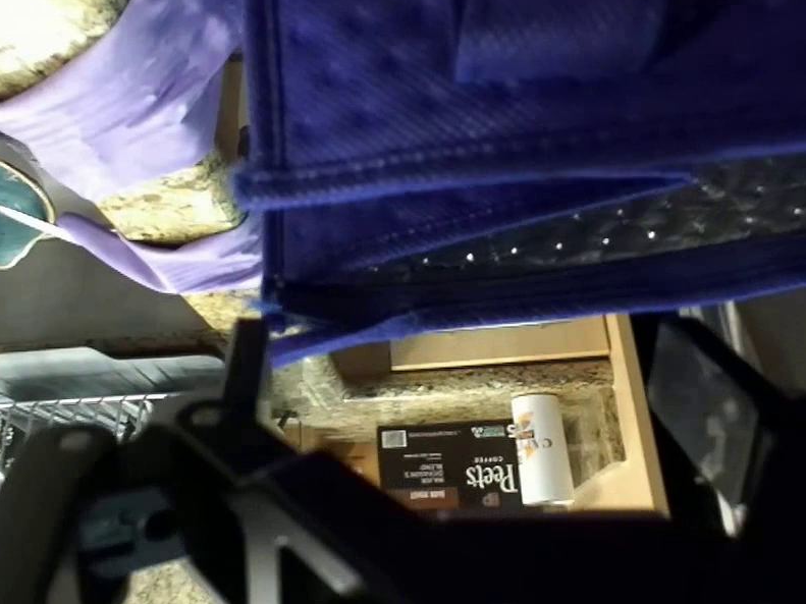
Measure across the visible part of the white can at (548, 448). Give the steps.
True size ≈ 6.9 cm
Edge pixels: (517, 452), (567, 446)
Size in the image = √((567 − 517)² + (452 − 446)²) = 50 px
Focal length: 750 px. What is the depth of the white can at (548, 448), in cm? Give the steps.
Distance = focal length × true size ÷ size in the image = 750 × 6.9 ÷ 50 = 103.5 cm
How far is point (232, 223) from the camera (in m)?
0.53
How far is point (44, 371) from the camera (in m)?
0.77
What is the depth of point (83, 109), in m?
0.38
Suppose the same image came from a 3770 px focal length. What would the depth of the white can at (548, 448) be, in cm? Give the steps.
Distance = focal length × true size ÷ size in the image = 3770 × 6.9 ÷ 50 = 520.3 cm
